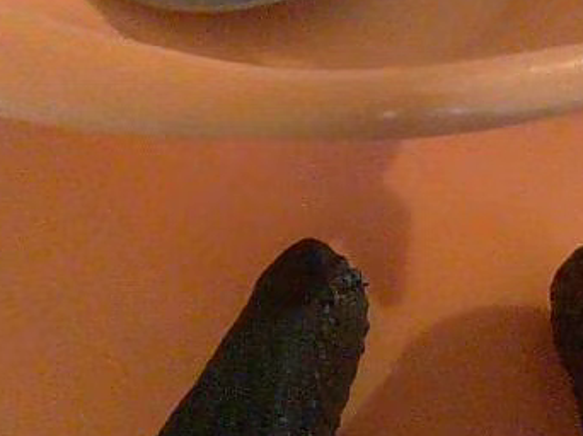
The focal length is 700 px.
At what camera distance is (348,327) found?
0.091 meters

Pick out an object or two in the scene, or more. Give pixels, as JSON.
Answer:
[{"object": "flat orange plate", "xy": [41, 407]}, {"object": "orange bowl", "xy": [348, 58]}]

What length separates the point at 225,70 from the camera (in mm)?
57

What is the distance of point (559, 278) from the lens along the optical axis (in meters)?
0.095

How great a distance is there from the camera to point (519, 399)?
94 mm

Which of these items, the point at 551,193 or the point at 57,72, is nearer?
the point at 57,72

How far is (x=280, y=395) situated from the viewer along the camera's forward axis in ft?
0.223

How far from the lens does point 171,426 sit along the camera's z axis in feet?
0.222

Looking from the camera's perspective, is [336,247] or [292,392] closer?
[292,392]

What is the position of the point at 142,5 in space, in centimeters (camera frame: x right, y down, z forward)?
(-2.3, -3.4, 11.5)

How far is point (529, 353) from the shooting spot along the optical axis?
9.8 cm

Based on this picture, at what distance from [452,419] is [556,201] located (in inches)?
1.68

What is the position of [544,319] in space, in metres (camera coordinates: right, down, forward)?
(0.039, 0.016, 0.102)

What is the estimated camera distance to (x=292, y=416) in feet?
0.219

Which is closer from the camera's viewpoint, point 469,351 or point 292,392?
point 292,392

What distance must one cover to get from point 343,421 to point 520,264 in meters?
0.038

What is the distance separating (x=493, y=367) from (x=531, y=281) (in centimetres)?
1.6
